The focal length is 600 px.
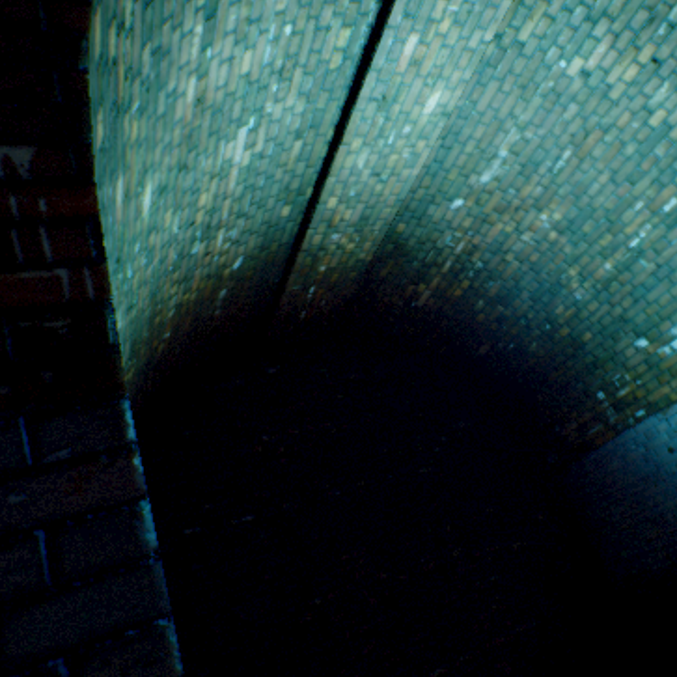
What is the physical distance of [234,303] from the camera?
573 cm

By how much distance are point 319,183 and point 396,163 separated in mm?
618

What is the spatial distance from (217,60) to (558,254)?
142 inches

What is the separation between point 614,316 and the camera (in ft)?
17.4

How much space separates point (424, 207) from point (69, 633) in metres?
4.93

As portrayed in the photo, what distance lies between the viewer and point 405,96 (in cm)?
409

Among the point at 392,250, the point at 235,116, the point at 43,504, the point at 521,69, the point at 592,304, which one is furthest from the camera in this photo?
the point at 392,250

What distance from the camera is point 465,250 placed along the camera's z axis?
19.1 ft

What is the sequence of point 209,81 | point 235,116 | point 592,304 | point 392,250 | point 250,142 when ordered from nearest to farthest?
1. point 209,81
2. point 235,116
3. point 250,142
4. point 592,304
5. point 392,250

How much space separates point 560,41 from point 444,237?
212 cm

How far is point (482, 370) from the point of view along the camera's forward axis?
6983 mm

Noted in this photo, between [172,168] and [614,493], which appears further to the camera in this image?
[614,493]

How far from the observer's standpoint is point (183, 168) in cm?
338

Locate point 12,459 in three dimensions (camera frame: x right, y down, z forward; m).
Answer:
(-0.49, 0.19, 1.01)

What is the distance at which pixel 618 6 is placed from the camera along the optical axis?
12.2ft

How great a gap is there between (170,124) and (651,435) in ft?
15.7

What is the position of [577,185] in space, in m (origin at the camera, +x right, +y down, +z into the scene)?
(2.04, -1.31, 4.83)

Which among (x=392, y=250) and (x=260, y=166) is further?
(x=392, y=250)

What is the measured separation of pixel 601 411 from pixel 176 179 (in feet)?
14.9

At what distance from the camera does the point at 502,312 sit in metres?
6.23

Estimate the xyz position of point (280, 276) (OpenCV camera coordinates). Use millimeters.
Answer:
(-502, -588, 5827)

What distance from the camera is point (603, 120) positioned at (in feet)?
14.3

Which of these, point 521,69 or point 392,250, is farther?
point 392,250
